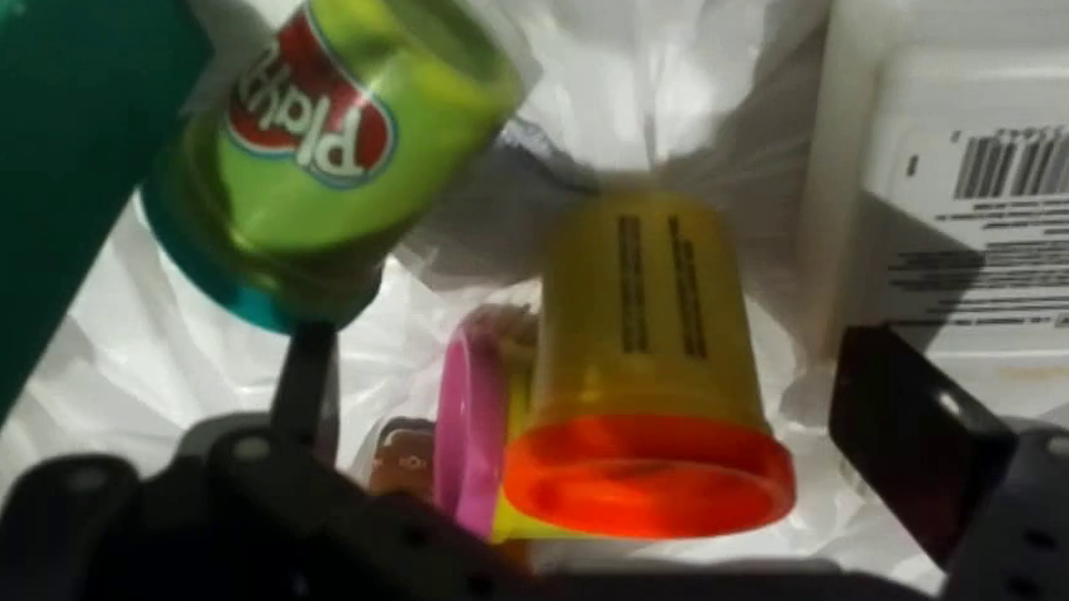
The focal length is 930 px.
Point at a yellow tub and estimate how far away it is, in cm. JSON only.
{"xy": [646, 310], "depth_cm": 16.8}
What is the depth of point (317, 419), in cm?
12.7
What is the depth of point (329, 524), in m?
0.093
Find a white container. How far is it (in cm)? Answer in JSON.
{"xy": [1031, 198], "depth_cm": 14.6}
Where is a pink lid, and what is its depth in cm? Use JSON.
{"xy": [469, 426], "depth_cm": 20.2}
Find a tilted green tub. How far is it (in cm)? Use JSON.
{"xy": [323, 133], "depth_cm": 14.8}
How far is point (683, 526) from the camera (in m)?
0.173
